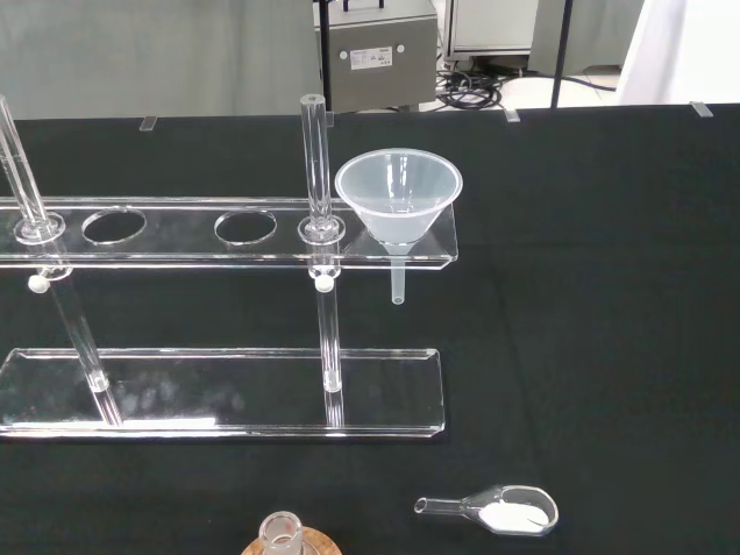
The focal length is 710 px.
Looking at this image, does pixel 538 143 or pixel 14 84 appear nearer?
pixel 538 143

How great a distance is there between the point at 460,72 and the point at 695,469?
85.79 inches

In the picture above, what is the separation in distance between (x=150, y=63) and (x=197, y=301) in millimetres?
1167

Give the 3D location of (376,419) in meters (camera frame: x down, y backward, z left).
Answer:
(0.124, -0.618, -0.006)

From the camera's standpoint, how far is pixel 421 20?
1.874 meters

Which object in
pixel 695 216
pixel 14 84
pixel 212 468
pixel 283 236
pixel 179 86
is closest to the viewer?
pixel 283 236

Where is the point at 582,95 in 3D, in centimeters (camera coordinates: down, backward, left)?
(-58.3, -229.2, -68.0)

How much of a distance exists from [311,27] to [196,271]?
1.183 m

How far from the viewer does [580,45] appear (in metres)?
2.096

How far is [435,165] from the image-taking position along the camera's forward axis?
526 millimetres

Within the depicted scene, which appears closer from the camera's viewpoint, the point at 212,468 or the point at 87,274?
the point at 212,468

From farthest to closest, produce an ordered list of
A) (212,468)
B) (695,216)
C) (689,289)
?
(695,216), (689,289), (212,468)

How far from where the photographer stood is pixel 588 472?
1.897 feet

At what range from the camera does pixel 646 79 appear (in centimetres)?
169.7

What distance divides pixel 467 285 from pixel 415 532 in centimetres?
29.5

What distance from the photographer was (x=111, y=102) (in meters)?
1.736

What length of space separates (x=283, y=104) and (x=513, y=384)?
54.60 inches

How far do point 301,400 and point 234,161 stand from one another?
432mm

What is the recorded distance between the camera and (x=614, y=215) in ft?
2.804

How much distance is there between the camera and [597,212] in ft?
2.825

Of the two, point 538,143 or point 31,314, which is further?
point 538,143

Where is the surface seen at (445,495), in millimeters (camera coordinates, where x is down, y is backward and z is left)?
(172, -562, -59)

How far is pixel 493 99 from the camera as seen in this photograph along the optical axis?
241.1cm
